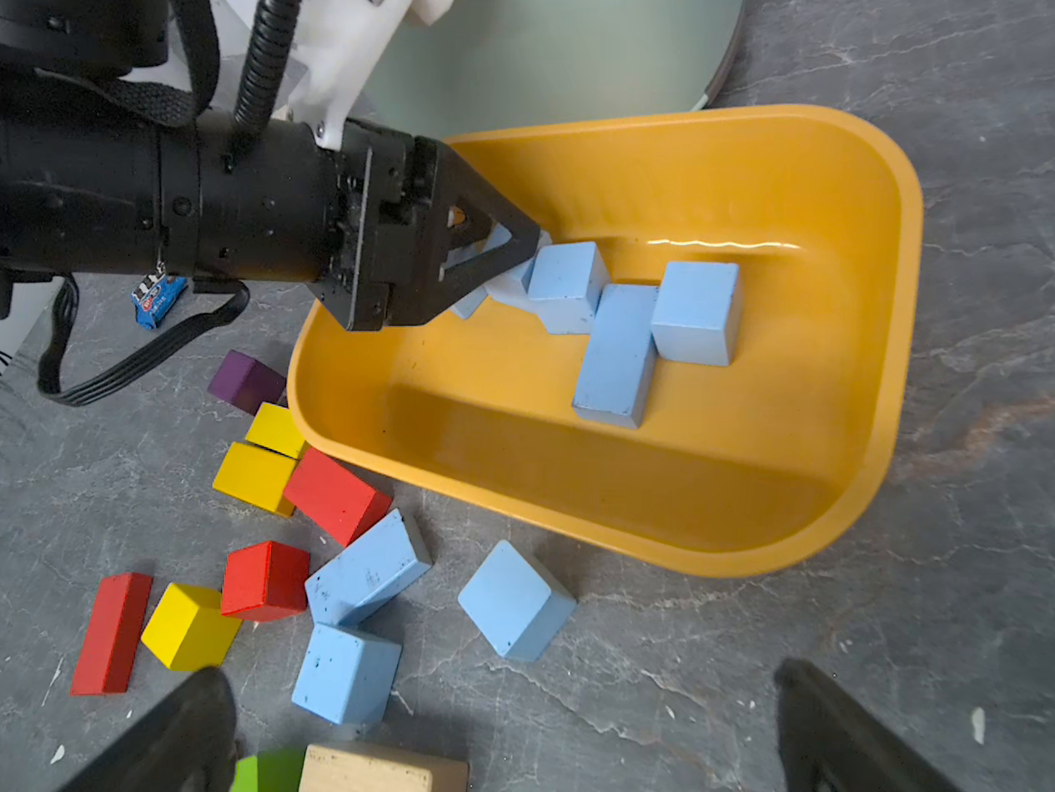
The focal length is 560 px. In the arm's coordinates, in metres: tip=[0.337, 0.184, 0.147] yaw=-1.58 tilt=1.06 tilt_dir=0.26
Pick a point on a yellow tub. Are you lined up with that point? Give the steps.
Yellow tub: at (750, 469)
Where the gripper would land, going straight down: (664, 713)
Error right in the picture: about 0.044 m
Error up in the picture: about 0.077 m
Picture right, in the arm's axes = (cos(yaw), sin(yaw)) = (cos(-1.58), sin(-1.58)) = (-0.009, -1.000)
Picture up, in the arm's axes = (-sin(yaw), cos(yaw)) = (1.000, -0.009)
Move = error right * picture right + error up * picture up = 0.044 * (-0.009, -1.000) + 0.077 * (1.000, -0.009) = (0.077, -0.045) m
Target = tip + move = (0.337, 0.184) + (0.077, -0.045) = (0.414, 0.139) m
Length of the move = sqrt(0.077^2 + (-0.045)^2) = 0.089 m
Lined up (within 0.02 m)? 0.089 >= 0.02, so no
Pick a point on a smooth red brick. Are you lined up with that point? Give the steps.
Smooth red brick: at (105, 663)
Where the gripper would land, going straight down: (664, 713)
Error right in the picture: about -0.303 m
Error up in the picture: about 0.020 m
Picture right, in the arm's axes = (cos(yaw), sin(yaw)) = (cos(-1.58), sin(-1.58)) = (-0.009, -1.000)
Picture up, in the arm's axes = (-sin(yaw), cos(yaw)) = (1.000, -0.009)
Move = error right * picture right + error up * picture up = -0.303 * (-0.009, -1.000) + 0.020 * (1.000, -0.009) = (0.023, 0.303) m
Target = tip + move = (0.337, 0.184) + (0.023, 0.303) = (0.360, 0.487) m
Length of the move = sqrt(0.023^2 + 0.303^2) = 0.304 m
Lined up (within 0.02 m)? 0.304 >= 0.02, so no
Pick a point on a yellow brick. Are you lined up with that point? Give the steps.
Yellow brick: at (188, 636)
Where the gripper would land, going straight down: (664, 713)
Error right in the picture: about -0.225 m
Error up in the picture: about 0.029 m
Picture right, in the arm's axes = (cos(yaw), sin(yaw)) = (cos(-1.58), sin(-1.58)) = (-0.009, -1.000)
Picture up, in the arm's axes = (-sin(yaw), cos(yaw)) = (1.000, -0.009)
Move = error right * picture right + error up * picture up = -0.225 * (-0.009, -1.000) + 0.029 * (1.000, -0.009) = (0.031, 0.225) m
Target = tip + move = (0.337, 0.184) + (0.031, 0.225) = (0.368, 0.409) m
Length of the move = sqrt(0.031^2 + 0.225^2) = 0.227 m
Lined up (within 0.02 m)? 0.227 >= 0.02, so no
